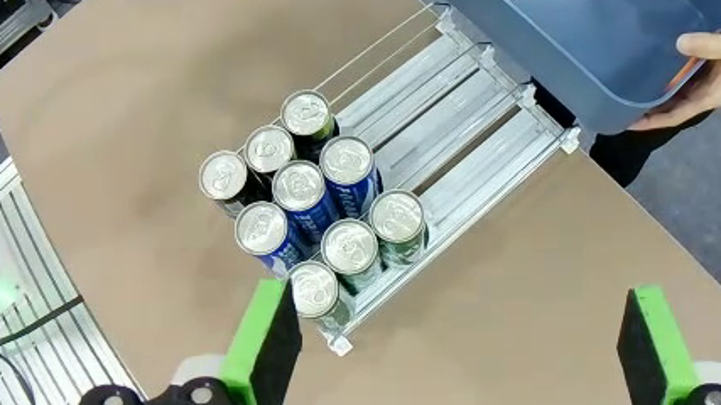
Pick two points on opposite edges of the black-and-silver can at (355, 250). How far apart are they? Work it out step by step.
Real size ≈ 5.0 cm
Endpoints: (333, 271), (373, 234)
Apparent size = √((373 − 333)² + (271 − 234)²) = 54 px
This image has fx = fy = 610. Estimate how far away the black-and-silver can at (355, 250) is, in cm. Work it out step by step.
Distance = focal length × real size / apparent size = 610 × 5.0 / 54 = 56.5 cm
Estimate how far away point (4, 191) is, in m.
0.822
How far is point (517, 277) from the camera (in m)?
0.677
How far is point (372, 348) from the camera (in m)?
0.640
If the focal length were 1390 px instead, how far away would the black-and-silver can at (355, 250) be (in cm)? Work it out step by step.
Distance = focal length × real size / apparent size = 1390 × 5.0 / 54 = 128.7 cm
